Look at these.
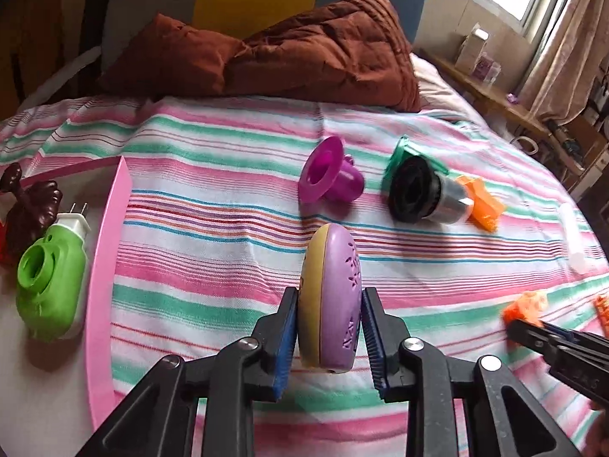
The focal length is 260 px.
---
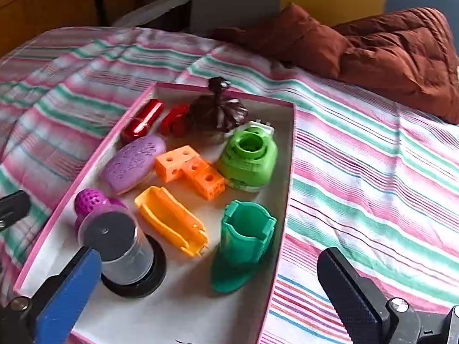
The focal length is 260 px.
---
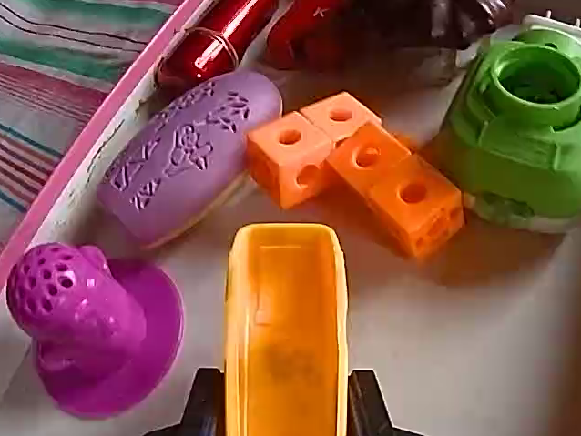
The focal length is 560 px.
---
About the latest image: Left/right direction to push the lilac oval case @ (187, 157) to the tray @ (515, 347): right.
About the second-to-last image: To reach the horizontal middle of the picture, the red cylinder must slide right.
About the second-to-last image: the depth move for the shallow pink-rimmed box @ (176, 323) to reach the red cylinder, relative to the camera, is farther
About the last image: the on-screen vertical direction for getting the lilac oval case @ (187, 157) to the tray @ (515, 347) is down
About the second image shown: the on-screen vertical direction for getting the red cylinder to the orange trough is down
